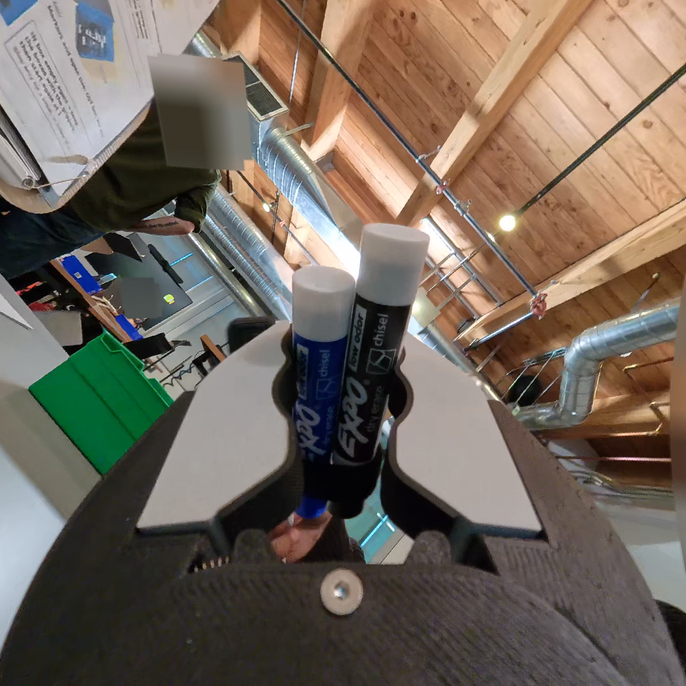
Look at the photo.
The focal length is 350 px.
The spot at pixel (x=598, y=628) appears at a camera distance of 1.9 inches.
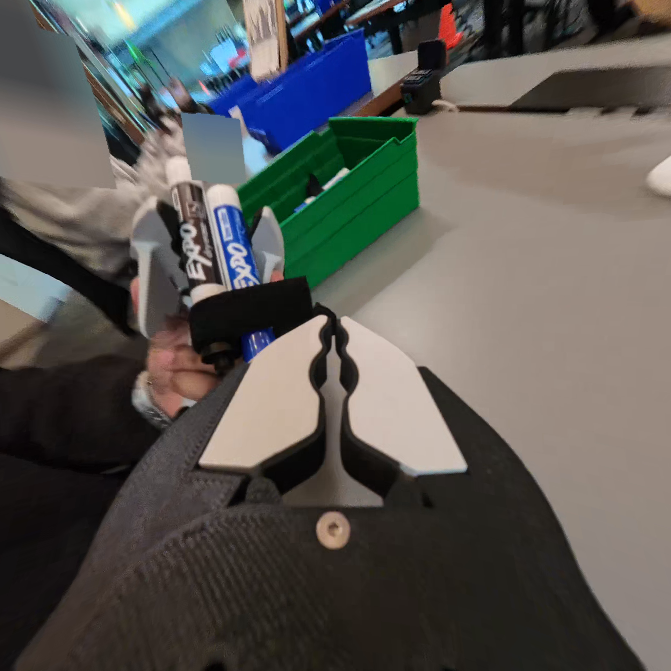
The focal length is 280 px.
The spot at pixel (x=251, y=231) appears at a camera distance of 5.7 inches.
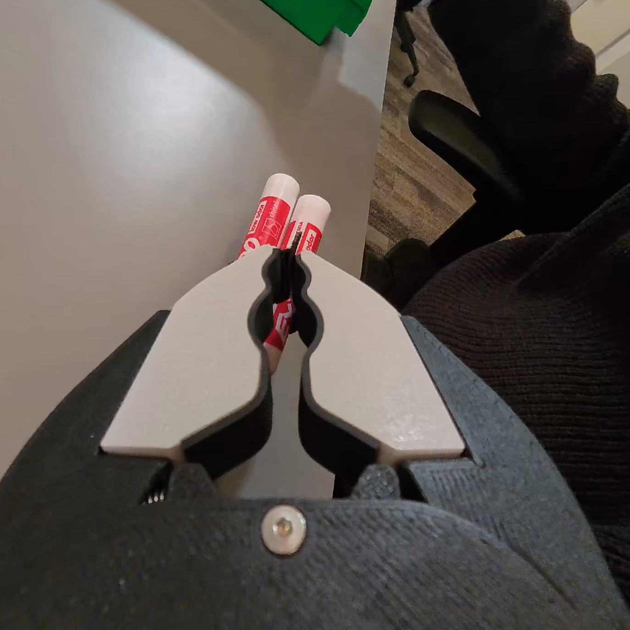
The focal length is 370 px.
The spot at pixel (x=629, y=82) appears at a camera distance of 91.7 inches.
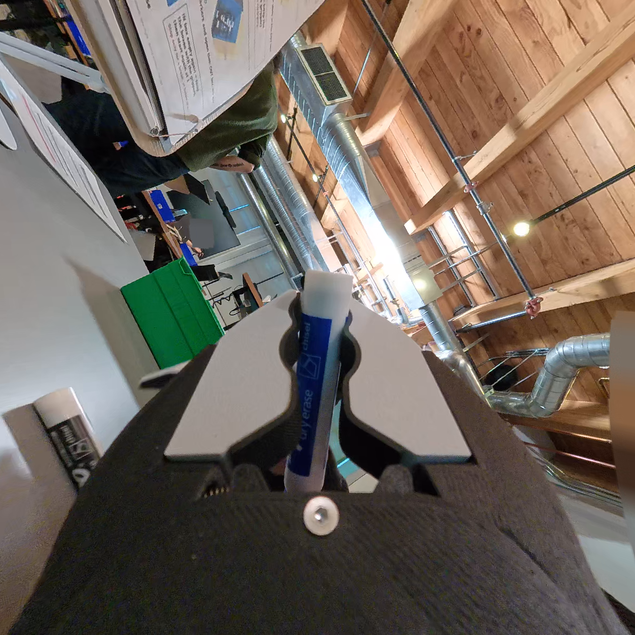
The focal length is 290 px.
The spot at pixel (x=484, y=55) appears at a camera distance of 88.8 inches.
